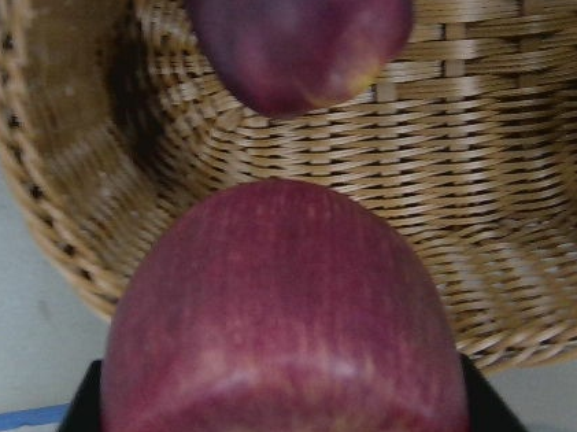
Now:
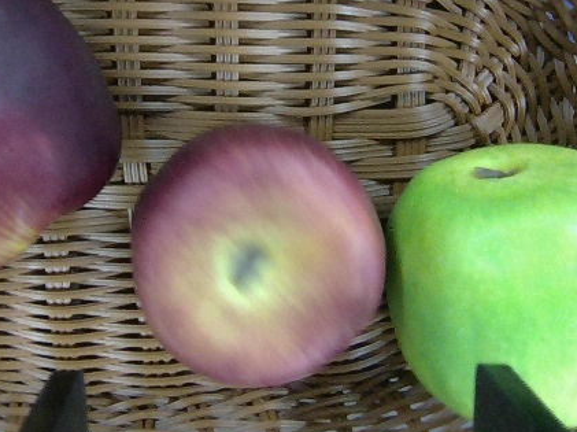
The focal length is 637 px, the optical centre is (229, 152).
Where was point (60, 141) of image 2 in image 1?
[393, 5]
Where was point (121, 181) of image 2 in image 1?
hidden
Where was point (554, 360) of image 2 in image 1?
out of view
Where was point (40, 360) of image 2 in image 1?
hidden
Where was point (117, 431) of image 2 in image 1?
hidden
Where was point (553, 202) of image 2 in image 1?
out of view
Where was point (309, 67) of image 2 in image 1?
out of view
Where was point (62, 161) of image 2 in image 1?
[393, 20]
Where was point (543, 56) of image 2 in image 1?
out of view
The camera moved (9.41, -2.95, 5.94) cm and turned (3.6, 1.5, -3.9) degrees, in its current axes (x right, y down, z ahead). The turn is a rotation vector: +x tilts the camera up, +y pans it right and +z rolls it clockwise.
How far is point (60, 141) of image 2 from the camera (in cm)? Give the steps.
In image 1: (393, 5)
Lens distortion: small
Corrected for the turn = (393, 5) rotated by (-3.6, -1.5, 3.9) degrees = (382, 58)
Disparity in x = 382 − 60 = 322 px
Pixels from centre = 382 − 229 = 153 px
Depth = (focal length × move right − pixels from centre × move ahead) ÷ disparity = (637 × 9.41 − 153 × 5.94) ÷ 322 = (5994.17 − 908.82) ÷ 322 = 5085.35 ÷ 322 = 15.8 cm
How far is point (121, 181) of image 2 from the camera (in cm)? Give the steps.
In image 1: hidden, so can't triangulate
Depth ≈ 22.4 cm
